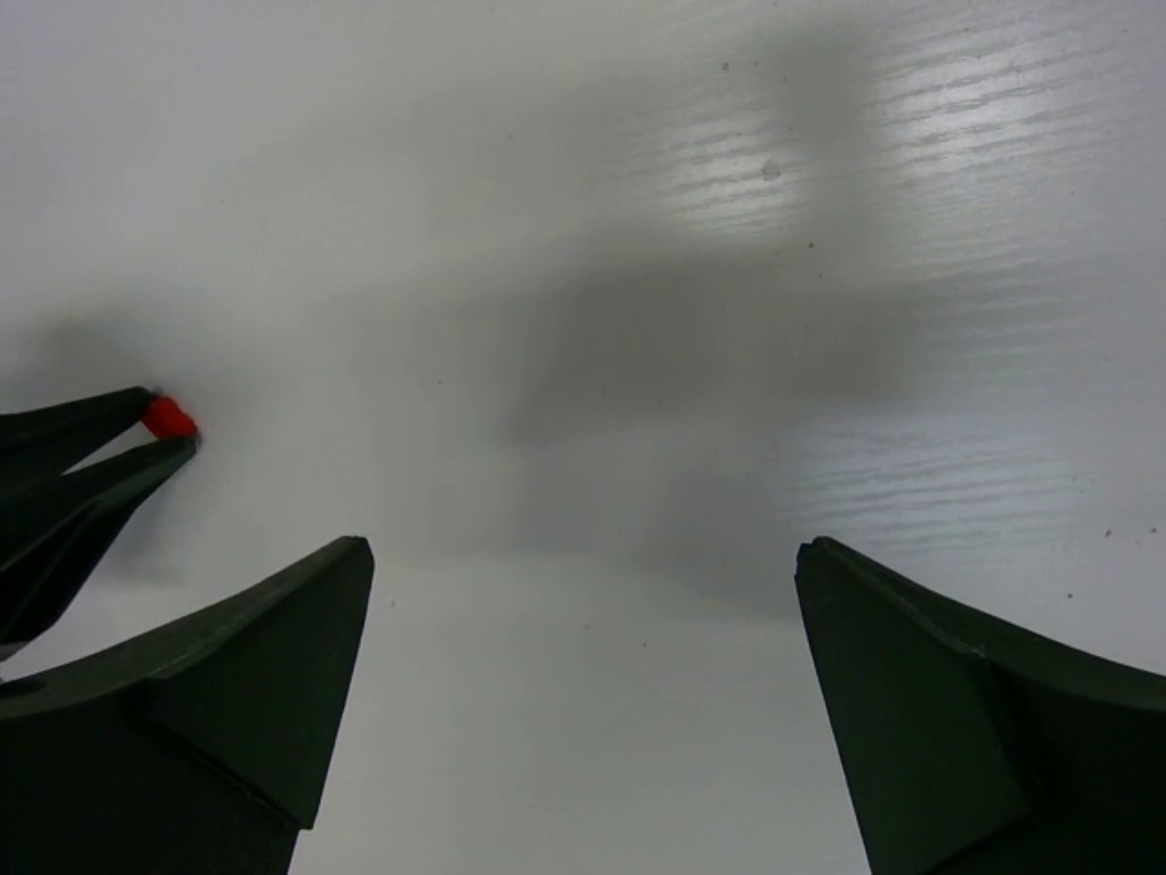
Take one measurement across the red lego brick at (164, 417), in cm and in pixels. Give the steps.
Actual span ~ 1.6 cm
Opposite edges: (150, 403), (183, 437)
Apparent span = sqrt((183 - 150)**2 + (437 - 403)**2) = 47 px
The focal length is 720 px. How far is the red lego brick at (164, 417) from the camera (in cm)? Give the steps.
Distance = focal length * actual span / apparent span = 720 * 1.6 / 47 = 24.5 cm
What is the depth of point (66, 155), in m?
0.224
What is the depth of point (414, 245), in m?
0.202
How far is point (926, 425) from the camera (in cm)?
18.2
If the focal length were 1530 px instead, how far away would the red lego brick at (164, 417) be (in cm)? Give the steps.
Distance = focal length * actual span / apparent span = 1530 * 1.6 / 47 = 52.1 cm
